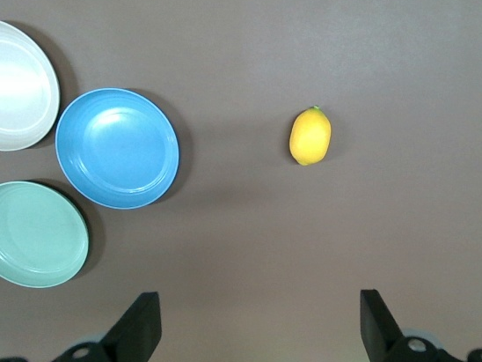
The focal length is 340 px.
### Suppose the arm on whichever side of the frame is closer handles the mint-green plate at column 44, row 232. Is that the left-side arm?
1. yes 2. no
1

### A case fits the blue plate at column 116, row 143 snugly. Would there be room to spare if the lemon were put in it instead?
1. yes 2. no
1

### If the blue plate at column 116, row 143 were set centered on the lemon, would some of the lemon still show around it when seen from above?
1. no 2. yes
1

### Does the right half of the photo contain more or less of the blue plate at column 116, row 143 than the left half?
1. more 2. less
2

